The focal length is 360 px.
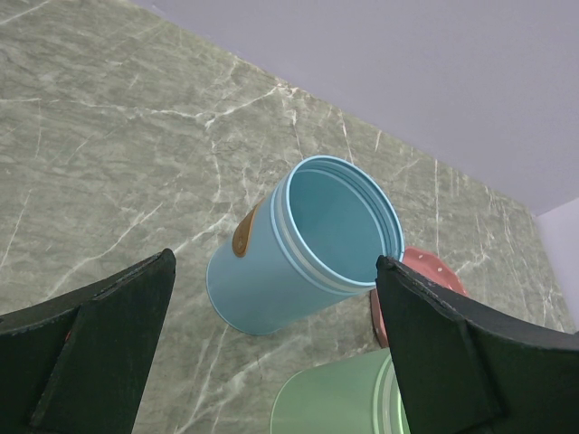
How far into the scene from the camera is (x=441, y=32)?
50.3 centimetres

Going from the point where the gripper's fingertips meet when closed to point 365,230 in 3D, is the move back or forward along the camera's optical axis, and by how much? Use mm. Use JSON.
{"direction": "forward", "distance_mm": 158}

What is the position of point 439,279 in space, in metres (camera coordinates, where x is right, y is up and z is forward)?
(0.221, -0.089, 0.516)

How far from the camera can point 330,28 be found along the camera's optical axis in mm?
501

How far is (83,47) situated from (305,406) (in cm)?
43.4

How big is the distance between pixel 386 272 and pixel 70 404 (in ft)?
0.347

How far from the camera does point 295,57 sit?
53.8 cm

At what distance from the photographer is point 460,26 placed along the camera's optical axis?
0.496 metres

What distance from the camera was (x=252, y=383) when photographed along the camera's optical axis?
32.2 centimetres

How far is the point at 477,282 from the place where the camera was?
58.5 cm

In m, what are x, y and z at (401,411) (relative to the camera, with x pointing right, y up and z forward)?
(0.066, -0.113, 0.207)

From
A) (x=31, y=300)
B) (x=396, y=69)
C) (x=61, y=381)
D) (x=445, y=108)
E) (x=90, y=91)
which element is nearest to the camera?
(x=61, y=381)

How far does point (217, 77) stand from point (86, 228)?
10.97 inches

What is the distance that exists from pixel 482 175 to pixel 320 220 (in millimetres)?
583

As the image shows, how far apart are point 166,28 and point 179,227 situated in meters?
0.297

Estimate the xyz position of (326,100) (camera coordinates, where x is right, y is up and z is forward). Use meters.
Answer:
(0.064, 0.200, 0.596)

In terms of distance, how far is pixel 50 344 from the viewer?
73 millimetres

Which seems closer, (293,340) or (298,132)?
(293,340)

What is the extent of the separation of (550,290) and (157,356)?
76.6cm

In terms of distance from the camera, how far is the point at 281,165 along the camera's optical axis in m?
0.470

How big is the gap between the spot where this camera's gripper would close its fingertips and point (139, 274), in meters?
0.054

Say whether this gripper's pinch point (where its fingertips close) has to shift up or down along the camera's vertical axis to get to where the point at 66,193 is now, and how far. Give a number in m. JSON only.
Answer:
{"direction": "up", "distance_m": 0.041}

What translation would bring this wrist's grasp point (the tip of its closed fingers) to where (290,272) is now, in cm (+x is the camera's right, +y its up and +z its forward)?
(0.8, -1.9, 9.2)

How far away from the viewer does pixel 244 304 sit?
0.984 ft

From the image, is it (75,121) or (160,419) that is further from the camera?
(75,121)

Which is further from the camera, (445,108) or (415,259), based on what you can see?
(445,108)

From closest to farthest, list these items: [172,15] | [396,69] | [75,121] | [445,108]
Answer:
[75,121] → [172,15] → [396,69] → [445,108]
